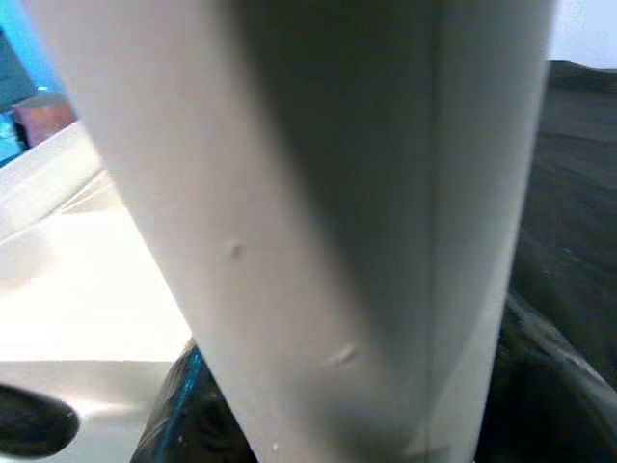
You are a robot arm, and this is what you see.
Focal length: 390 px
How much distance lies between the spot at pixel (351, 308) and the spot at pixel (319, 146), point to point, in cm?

Close to 2.3 centimeters.

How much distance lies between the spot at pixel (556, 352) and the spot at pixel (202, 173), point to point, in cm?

Close to 6.0 centimeters.

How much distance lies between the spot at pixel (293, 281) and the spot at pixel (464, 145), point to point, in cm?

Close to 3.8 centimeters.

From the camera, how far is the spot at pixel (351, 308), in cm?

Its depth is about 5.4 centimeters.

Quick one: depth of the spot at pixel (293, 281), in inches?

Roughly 2.1 inches.

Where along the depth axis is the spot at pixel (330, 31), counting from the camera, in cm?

4.3 centimeters.

